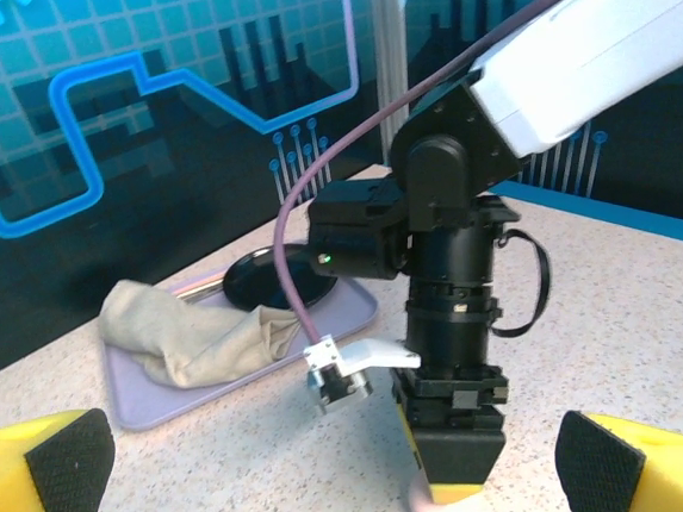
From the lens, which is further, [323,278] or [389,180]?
[323,278]

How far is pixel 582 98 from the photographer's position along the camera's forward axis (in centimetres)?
22.6

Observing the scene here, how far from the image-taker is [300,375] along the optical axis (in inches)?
18.89

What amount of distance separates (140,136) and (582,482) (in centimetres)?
61.7

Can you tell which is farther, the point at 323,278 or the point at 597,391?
the point at 323,278

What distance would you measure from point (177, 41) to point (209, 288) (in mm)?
321

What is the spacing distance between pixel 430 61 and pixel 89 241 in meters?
0.611

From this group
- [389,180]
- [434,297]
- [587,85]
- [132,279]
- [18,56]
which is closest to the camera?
[587,85]

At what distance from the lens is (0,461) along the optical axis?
0.221 ft

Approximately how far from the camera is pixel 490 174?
256 mm

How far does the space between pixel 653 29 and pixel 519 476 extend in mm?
314

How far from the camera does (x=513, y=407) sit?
1.367 ft

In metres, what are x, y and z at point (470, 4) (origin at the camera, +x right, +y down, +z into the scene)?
(0.194, -0.381, 0.711)

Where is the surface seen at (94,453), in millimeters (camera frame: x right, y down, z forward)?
(-48, 38, 87)

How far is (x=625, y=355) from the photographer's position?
1.478 ft

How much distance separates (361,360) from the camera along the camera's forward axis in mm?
304

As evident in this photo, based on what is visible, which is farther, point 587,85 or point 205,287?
point 205,287

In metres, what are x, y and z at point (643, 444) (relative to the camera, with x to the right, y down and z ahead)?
(0.047, 0.030, 0.073)

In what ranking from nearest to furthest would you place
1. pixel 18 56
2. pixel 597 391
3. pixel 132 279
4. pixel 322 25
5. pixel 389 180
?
pixel 389 180 → pixel 597 391 → pixel 18 56 → pixel 132 279 → pixel 322 25

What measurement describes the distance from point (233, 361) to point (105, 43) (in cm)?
39.3

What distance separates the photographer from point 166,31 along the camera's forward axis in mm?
572

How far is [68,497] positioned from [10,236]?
0.550 m

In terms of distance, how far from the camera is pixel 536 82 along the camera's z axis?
0.228 m
